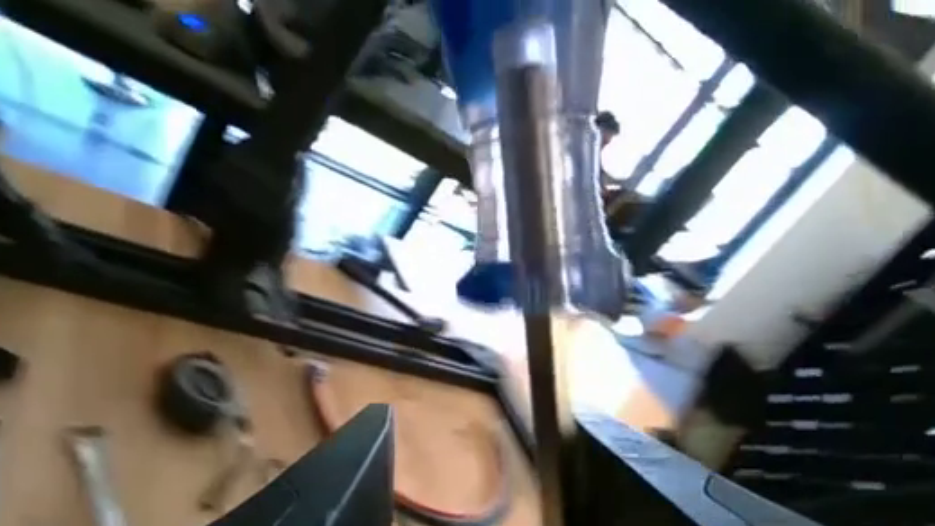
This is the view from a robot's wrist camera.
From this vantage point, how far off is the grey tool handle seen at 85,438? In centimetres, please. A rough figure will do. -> 38 centimeters
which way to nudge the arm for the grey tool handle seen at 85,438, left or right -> left
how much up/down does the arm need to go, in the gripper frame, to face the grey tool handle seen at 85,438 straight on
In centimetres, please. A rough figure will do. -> down by 15 centimeters
